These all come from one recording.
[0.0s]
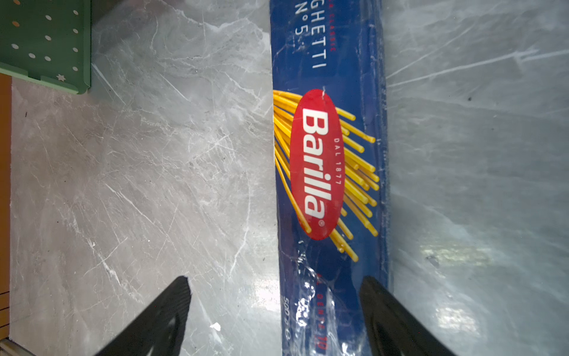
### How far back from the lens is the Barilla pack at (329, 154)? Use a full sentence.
The camera's distance to the Barilla pack at (329, 154) comes out to 117 mm.

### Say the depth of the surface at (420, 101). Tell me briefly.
The scene depth at the surface at (420, 101) is 132 mm.

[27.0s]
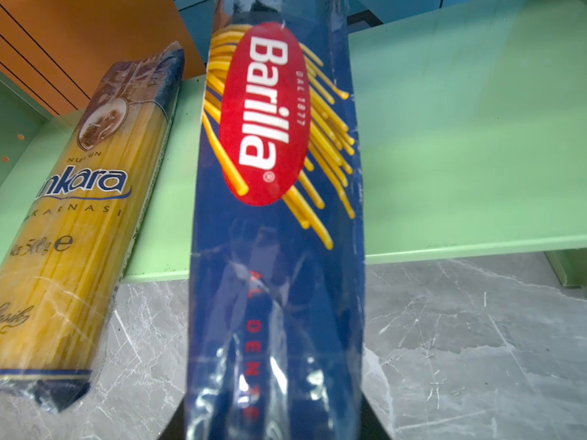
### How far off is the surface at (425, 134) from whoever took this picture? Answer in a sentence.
Measured from the camera, the surface at (425, 134) is 156 mm away.

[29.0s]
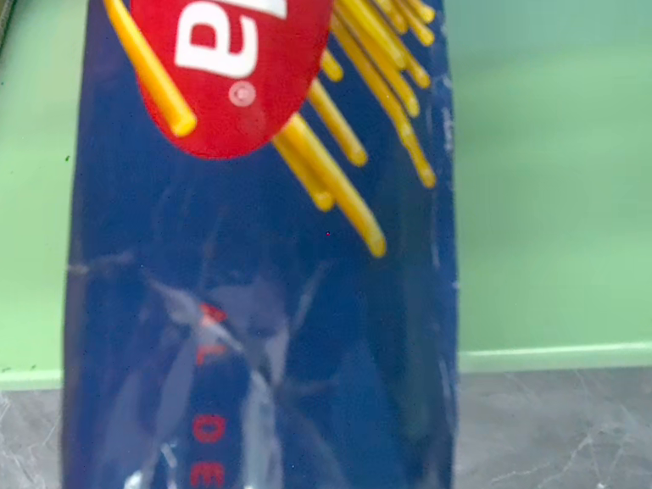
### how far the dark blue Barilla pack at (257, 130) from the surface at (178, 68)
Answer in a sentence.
The actual distance between the dark blue Barilla pack at (257, 130) and the surface at (178, 68) is close to 14 mm.

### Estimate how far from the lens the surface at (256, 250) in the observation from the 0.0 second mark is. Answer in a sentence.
The camera is separated from the surface at (256, 250) in the observation from the 0.0 second mark by 182 mm.

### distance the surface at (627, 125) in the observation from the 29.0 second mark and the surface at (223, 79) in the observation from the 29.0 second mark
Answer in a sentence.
A straight line from the surface at (627, 125) in the observation from the 29.0 second mark to the surface at (223, 79) in the observation from the 29.0 second mark would be 100 mm long.

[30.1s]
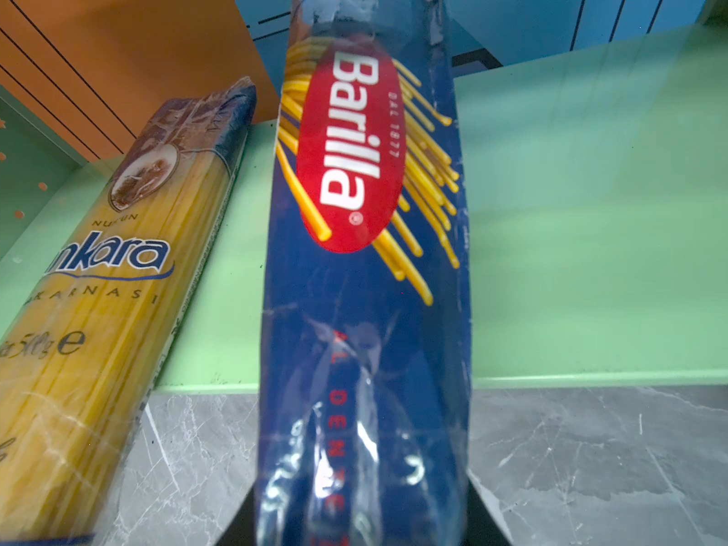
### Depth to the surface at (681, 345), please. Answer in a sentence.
From the look of it, the surface at (681, 345) is 100 mm from the camera.

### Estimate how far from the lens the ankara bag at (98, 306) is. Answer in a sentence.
The image puts the ankara bag at (98, 306) at a depth of 137 mm.

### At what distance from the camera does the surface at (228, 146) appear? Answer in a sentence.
The range from the camera to the surface at (228, 146) is 207 mm.

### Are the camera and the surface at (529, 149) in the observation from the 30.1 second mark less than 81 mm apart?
No

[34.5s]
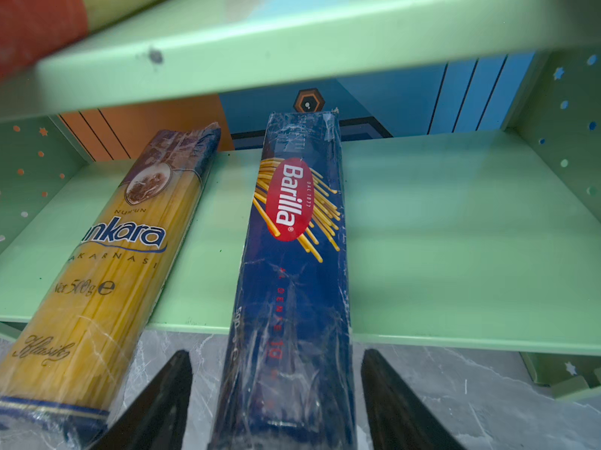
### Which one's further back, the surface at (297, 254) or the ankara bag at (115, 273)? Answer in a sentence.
Of the pair the surface at (297, 254) and the ankara bag at (115, 273), the one farther out is the ankara bag at (115, 273).

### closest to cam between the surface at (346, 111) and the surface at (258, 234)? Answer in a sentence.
Between the surface at (346, 111) and the surface at (258, 234), the one that comes first in depth is the surface at (258, 234).

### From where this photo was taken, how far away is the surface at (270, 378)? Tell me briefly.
The scene depth at the surface at (270, 378) is 105 mm.

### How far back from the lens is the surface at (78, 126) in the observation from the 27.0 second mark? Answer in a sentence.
The image puts the surface at (78, 126) in the observation from the 27.0 second mark at a depth of 194 mm.

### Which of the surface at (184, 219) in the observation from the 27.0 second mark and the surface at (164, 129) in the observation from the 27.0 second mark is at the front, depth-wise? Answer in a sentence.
Of the two, the surface at (184, 219) in the observation from the 27.0 second mark and the surface at (164, 129) in the observation from the 27.0 second mark, the one nearest the camera is the surface at (184, 219) in the observation from the 27.0 second mark.

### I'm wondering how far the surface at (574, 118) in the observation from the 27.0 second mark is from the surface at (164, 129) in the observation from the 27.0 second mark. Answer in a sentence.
The surface at (164, 129) in the observation from the 27.0 second mark and the surface at (574, 118) in the observation from the 27.0 second mark sit about 262 mm from each other.

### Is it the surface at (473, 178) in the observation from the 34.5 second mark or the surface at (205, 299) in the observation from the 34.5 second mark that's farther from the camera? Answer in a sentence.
Of the surface at (473, 178) in the observation from the 34.5 second mark and the surface at (205, 299) in the observation from the 34.5 second mark, the one farther from the camera is the surface at (473, 178) in the observation from the 34.5 second mark.

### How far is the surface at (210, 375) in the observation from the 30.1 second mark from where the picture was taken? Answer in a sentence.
In camera coordinates, the surface at (210, 375) in the observation from the 30.1 second mark has a depth of 141 mm.

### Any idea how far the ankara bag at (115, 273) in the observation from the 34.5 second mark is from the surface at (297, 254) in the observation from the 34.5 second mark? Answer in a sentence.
The distance separating the ankara bag at (115, 273) in the observation from the 34.5 second mark and the surface at (297, 254) in the observation from the 34.5 second mark is roughly 126 mm.

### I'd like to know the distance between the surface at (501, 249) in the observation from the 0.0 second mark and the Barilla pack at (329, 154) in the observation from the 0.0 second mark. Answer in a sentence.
Taking depth into account, the surface at (501, 249) in the observation from the 0.0 second mark and the Barilla pack at (329, 154) in the observation from the 0.0 second mark are 109 mm apart.

